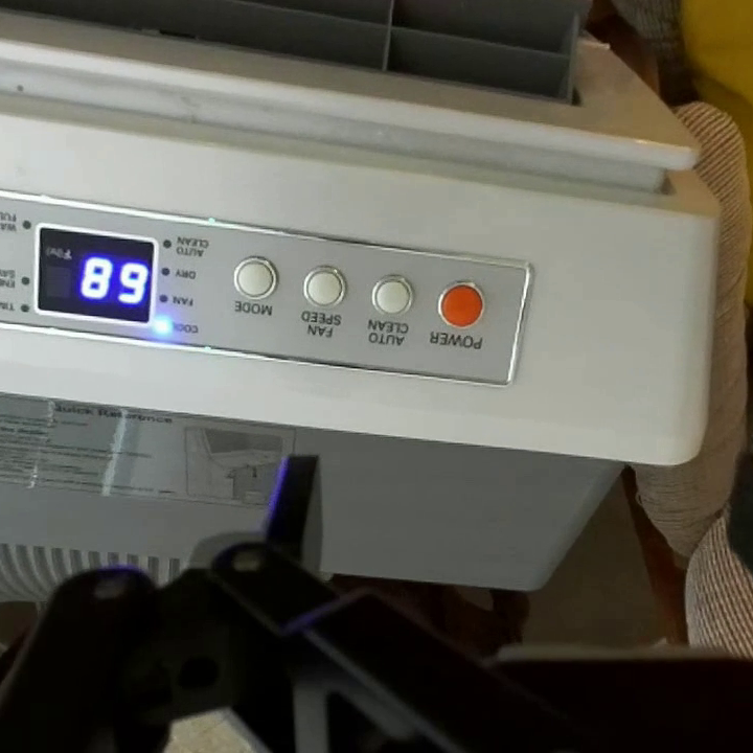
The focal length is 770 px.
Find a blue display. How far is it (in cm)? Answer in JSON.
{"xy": [95, 268], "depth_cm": 27.7}
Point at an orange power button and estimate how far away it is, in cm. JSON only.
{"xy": [462, 299], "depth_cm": 28.9}
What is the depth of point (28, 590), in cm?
58.8
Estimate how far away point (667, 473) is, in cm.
61.8
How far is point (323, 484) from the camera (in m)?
0.35
